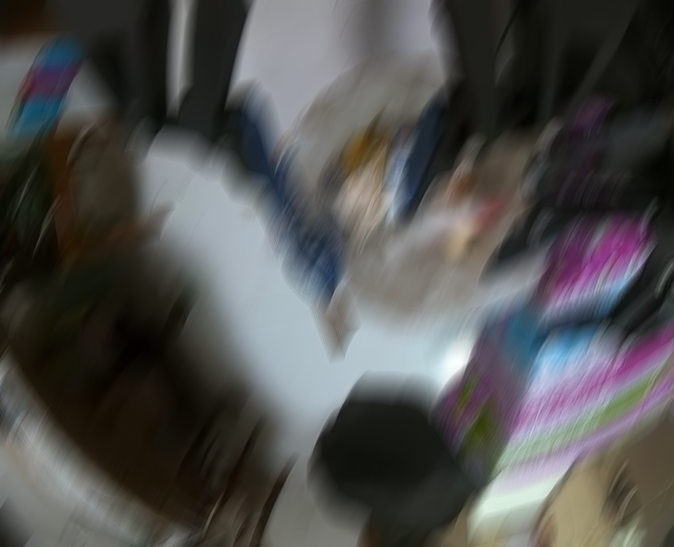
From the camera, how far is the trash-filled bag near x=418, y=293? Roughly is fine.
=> about 0.28 m
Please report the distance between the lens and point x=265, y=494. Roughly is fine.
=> about 1.18 m
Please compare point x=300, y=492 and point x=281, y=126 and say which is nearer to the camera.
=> point x=281, y=126
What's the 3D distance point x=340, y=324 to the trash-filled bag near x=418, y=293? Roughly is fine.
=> about 0.33 m
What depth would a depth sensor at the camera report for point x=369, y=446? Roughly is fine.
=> about 0.94 m
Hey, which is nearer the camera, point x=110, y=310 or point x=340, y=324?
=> point x=340, y=324
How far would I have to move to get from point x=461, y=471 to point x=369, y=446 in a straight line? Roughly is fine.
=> about 0.38 m
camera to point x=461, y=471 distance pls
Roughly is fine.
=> about 0.73 m
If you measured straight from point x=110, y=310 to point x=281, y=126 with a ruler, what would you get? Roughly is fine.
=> about 1.27 m
